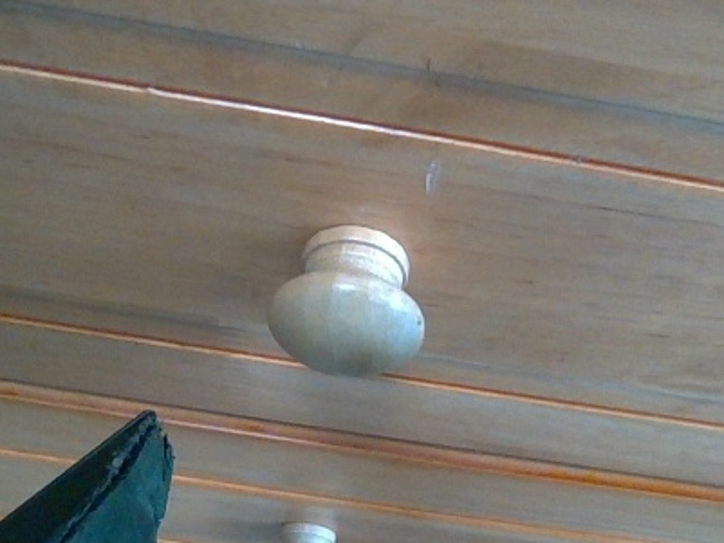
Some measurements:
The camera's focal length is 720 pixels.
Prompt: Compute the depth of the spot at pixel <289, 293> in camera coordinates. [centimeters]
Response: The distance between the lens and the spot at pixel <289, 293> is 11.4 centimeters.

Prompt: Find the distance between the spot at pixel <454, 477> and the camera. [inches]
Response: Along the camera's viewing axis, the spot at pixel <454, 477> is 7.7 inches out.

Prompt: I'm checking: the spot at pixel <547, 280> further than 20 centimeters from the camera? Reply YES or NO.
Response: NO.

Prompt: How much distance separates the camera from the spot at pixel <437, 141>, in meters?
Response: The depth of the spot at pixel <437, 141> is 0.103 meters.

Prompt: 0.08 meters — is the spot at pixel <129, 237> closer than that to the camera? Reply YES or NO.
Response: NO.

